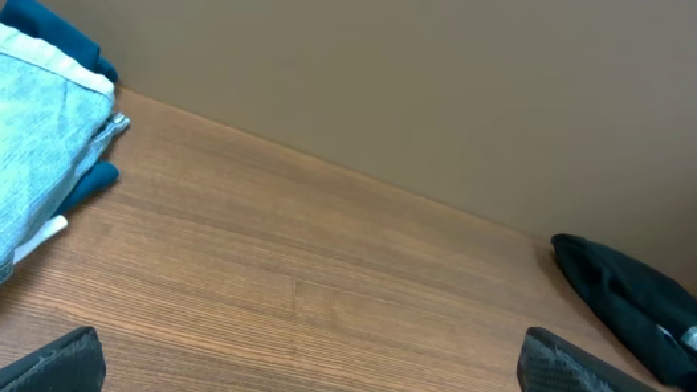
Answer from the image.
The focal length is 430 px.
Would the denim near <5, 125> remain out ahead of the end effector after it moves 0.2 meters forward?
yes
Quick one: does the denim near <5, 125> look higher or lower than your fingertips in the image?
higher
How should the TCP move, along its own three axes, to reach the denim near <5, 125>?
10.0 inches left, then 1.1 inches down, then 10.6 inches forward
